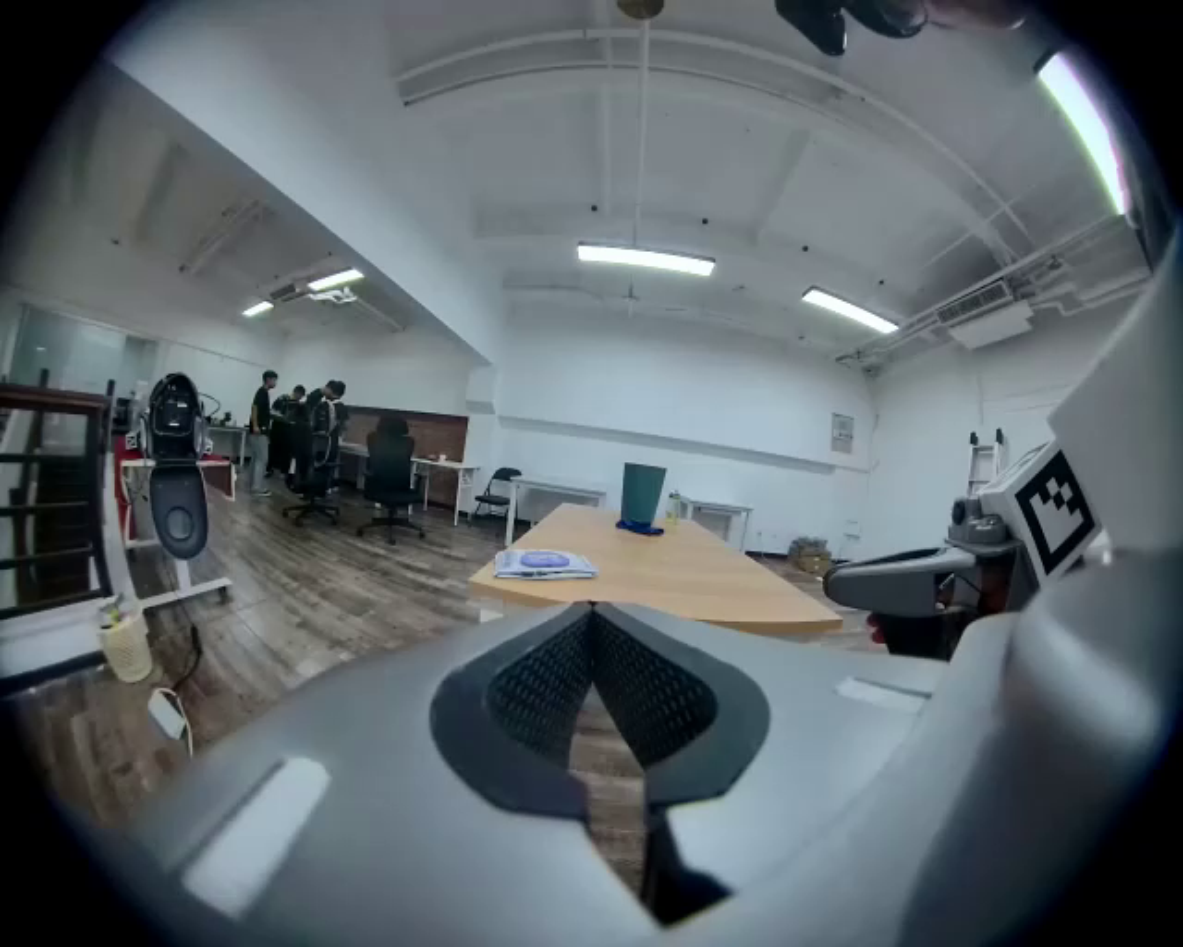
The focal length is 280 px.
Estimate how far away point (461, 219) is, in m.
2.08
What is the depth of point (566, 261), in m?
2.91
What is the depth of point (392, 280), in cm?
160.3
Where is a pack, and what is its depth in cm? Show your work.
Pixel: (544, 563)
Edges: (494, 565), (592, 565)
Apparent span = 592 − 494 = 98 px
Real span ≈ 21.8 cm
Distance = focal length × real span ÷ apparent span = 280 × 21.8 ÷ 98 = 62.3 cm
